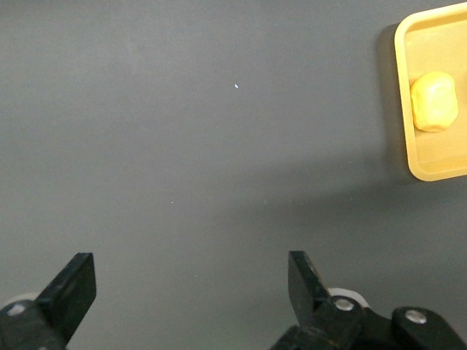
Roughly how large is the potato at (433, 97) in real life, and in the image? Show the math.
Actual size ~ 9.0 cm
Endpoints: (430, 71), (437, 131)
Size in pixels = sqrt((437 - 430)**2 + (131 - 71)**2) = 60 px
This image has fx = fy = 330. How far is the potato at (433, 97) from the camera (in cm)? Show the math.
Depth = focal length * actual size / size in pixels = 330 * 9.0 / 60 = 49.5 cm
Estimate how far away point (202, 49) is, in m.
0.529
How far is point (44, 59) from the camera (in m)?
0.538
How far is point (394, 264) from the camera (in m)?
0.580
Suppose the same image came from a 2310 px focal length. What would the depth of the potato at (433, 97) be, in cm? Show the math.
Depth = focal length * actual size / size in pixels = 2310 * 9.0 / 60 = 346.5 cm
